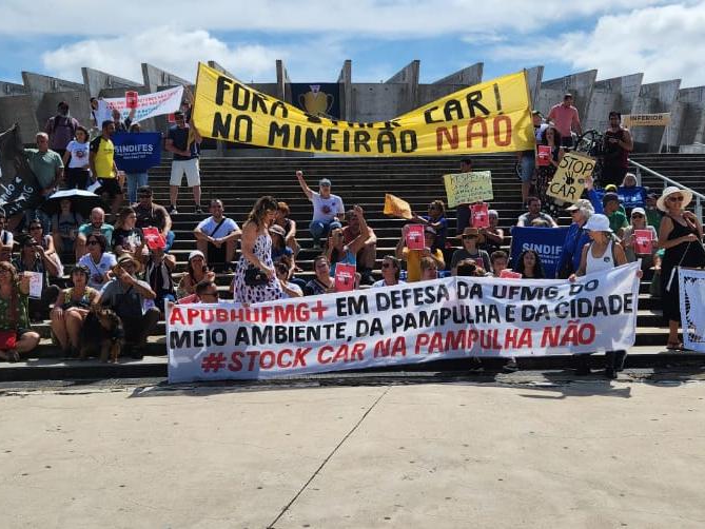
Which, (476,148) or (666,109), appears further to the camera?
(666,109)

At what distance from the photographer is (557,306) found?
857 cm

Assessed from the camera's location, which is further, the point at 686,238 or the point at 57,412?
the point at 686,238

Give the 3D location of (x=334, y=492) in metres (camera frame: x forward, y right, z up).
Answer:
(4.55, -0.10, -1.22)

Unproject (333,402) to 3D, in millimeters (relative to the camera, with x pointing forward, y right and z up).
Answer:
(6848, -154, -1112)

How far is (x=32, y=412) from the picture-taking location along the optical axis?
6.74m

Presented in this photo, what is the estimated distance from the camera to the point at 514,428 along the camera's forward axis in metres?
5.91

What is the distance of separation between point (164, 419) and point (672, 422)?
147 inches

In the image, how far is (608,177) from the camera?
47.8 ft

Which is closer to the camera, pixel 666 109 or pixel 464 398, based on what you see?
pixel 464 398

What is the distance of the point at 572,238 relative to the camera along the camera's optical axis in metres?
9.44

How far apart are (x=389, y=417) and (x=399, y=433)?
17.8 inches

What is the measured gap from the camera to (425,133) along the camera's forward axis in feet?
42.1

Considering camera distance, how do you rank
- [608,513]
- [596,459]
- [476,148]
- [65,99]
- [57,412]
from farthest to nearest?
[65,99] → [476,148] → [57,412] → [596,459] → [608,513]

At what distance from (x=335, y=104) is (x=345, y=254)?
70.6 ft

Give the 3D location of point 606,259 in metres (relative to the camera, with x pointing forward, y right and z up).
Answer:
(8.68, 2.56, 0.05)

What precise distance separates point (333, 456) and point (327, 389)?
232 centimetres

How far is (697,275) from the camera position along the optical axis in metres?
8.77

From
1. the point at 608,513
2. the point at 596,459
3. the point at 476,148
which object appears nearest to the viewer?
the point at 608,513

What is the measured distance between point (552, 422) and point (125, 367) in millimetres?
4309

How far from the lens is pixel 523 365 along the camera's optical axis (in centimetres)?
866

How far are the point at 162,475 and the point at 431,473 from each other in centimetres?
156

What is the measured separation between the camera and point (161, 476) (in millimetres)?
4901
